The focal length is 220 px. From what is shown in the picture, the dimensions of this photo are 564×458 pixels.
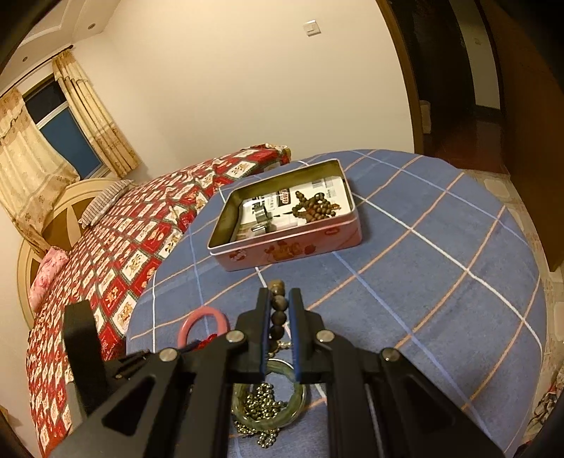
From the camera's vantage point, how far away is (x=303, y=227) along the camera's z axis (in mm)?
238

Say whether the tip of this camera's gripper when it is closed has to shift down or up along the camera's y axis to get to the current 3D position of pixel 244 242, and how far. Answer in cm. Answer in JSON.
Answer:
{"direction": "up", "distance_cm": 3.4}

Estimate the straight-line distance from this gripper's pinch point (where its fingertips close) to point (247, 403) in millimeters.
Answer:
111

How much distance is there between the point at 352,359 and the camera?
63 millimetres

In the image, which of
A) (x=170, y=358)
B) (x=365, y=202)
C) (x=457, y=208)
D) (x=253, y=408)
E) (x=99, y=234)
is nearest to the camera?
(x=170, y=358)

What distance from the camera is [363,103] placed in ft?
3.48

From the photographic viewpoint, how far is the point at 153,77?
140.6 centimetres

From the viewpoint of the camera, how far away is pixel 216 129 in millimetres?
1697

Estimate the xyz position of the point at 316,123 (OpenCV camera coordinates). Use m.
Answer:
(0.280, -0.808, 1.322)

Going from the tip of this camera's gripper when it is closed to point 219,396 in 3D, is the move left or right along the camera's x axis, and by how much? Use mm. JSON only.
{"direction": "left", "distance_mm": 17}

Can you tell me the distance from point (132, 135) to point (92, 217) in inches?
42.98

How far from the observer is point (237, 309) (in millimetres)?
251

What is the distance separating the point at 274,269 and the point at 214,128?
6.050 feet

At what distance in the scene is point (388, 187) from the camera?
28.9cm

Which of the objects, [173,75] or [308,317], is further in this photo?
[173,75]

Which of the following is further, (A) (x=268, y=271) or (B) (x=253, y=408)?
(A) (x=268, y=271)

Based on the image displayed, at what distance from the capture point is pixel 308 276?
24.6 centimetres

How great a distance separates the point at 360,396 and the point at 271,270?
0.23 m

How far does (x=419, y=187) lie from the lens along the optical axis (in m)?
0.26

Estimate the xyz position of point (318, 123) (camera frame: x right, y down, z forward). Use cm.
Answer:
(29.8, -80.4, 131.4)

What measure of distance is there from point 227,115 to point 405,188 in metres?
1.70

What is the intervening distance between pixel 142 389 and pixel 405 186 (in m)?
0.35

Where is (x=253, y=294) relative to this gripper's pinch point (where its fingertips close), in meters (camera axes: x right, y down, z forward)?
(-0.028, 0.029, 0.129)

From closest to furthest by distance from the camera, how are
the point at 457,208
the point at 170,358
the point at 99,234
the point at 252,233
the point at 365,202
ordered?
the point at 170,358
the point at 457,208
the point at 365,202
the point at 252,233
the point at 99,234

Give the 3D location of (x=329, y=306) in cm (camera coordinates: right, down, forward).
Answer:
(5.4, 6.7, 20.7)

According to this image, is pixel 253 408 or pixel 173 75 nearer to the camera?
pixel 253 408

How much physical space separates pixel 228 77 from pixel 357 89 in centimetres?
94.5
